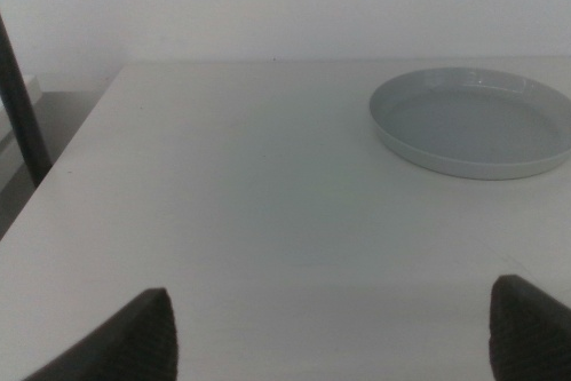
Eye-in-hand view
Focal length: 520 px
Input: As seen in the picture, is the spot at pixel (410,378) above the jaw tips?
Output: No.
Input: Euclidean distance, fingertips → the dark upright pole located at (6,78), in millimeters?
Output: Approximately 388 millimeters.
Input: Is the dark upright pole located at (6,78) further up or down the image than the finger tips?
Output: Up.
